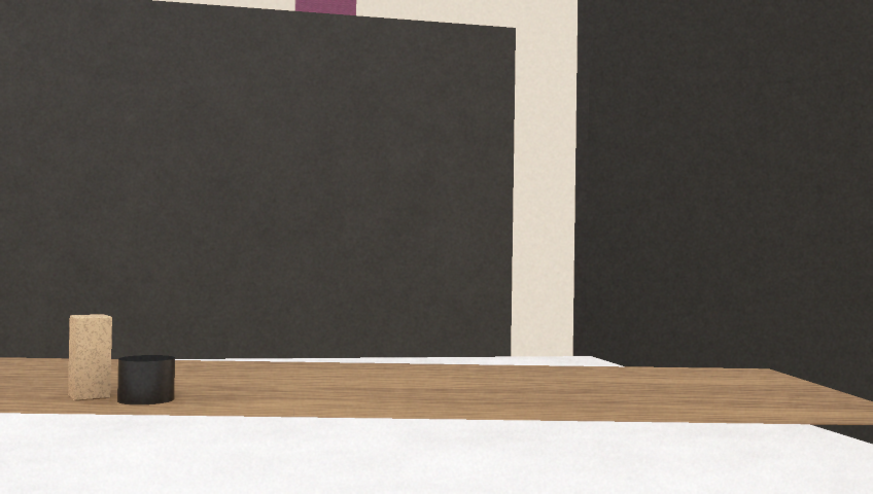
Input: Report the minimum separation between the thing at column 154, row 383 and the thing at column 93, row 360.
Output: 0.8cm
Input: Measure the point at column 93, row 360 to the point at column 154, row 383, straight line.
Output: 4.5cm
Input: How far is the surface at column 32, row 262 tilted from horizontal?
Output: 90°
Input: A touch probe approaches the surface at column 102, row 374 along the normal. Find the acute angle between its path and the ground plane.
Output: 0°
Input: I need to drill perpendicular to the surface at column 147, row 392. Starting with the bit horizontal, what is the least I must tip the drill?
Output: 0°
